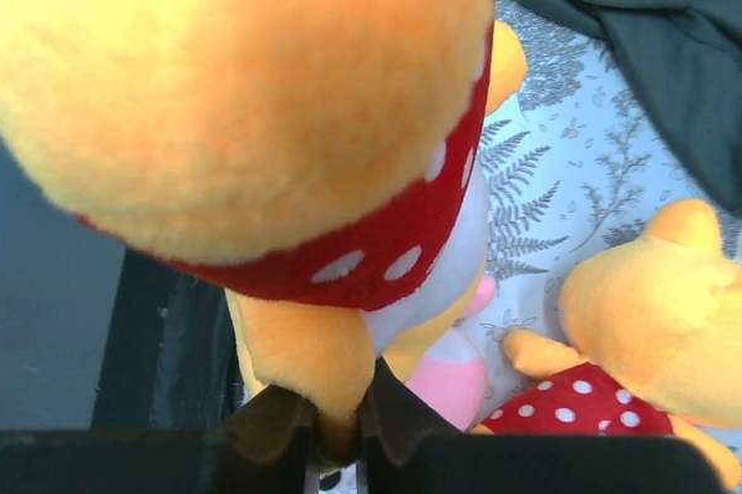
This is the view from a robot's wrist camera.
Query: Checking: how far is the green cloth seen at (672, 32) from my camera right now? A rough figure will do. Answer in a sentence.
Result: The distance between the lens and the green cloth is 34 cm.
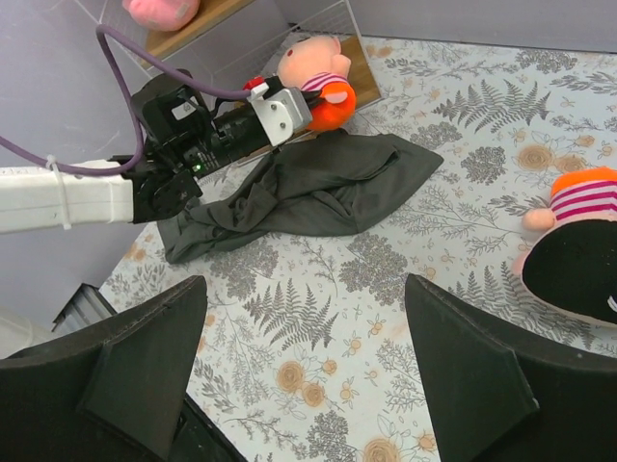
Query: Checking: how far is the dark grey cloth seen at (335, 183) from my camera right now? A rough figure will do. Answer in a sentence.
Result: The distance between the lens and the dark grey cloth is 58 cm.
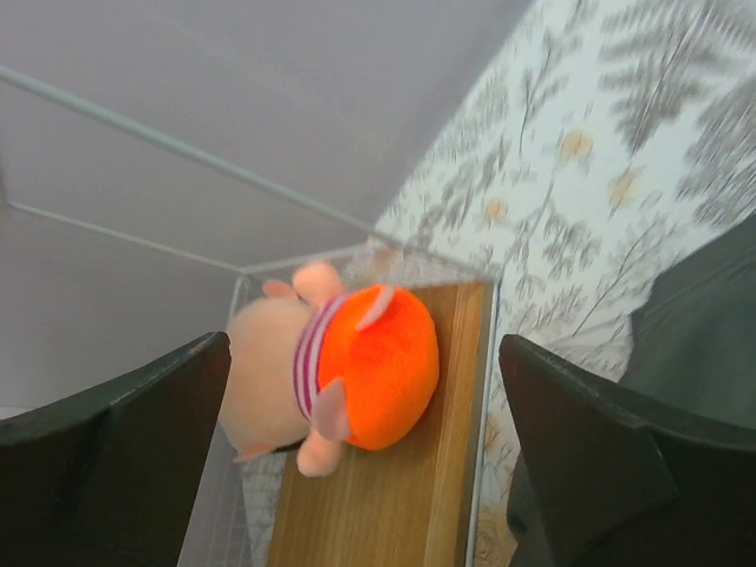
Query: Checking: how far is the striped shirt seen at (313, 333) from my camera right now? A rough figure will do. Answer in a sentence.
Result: The distance between the lens and the striped shirt is 26 cm.
